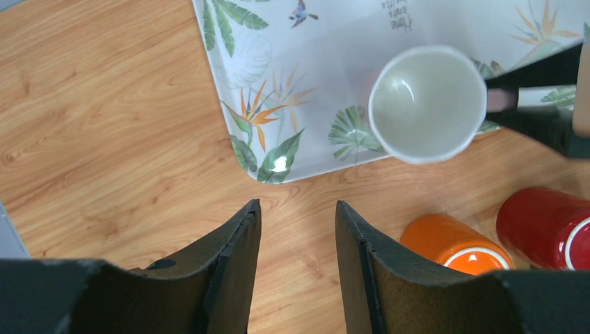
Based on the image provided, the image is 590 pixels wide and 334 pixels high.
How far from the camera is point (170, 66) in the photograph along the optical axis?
1.133ft

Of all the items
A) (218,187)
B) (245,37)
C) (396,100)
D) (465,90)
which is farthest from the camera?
(218,187)

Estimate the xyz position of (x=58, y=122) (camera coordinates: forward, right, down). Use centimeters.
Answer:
(35.4, -28.8, -5.6)

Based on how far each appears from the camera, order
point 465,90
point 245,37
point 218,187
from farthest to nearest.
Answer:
point 218,187, point 245,37, point 465,90

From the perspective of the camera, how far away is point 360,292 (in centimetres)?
8.6

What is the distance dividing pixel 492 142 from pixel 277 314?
13.11 inches

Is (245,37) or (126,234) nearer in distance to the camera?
(245,37)

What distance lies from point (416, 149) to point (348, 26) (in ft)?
0.59

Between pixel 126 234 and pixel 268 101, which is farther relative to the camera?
pixel 126 234

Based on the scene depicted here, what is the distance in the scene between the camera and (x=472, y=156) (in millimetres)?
351

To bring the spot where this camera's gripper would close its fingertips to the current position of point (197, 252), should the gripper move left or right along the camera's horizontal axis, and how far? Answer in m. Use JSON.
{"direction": "left", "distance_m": 0.027}

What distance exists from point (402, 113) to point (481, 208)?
179 millimetres

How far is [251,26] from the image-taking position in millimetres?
333

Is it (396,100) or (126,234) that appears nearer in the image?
(396,100)

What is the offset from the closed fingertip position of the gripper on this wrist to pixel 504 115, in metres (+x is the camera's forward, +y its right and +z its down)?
(0.073, 0.153, -0.058)

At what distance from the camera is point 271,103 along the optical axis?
34.3cm

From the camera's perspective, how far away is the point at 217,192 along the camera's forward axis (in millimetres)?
361

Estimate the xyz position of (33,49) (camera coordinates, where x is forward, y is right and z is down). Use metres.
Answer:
(0.345, -0.310, -0.139)

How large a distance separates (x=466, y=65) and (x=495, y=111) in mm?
45

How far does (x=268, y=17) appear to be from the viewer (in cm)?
33.2

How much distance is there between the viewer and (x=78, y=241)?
1.214 ft

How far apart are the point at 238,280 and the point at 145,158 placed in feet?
1.04

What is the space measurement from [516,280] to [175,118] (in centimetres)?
36.8

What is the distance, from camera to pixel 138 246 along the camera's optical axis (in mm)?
370

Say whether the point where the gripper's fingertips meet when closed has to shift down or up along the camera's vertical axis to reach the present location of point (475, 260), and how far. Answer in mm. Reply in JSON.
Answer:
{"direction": "down", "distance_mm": 67}

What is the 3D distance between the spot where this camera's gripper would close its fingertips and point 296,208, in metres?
0.21

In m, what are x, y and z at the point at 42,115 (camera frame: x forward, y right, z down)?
(0.353, -0.307, -0.065)
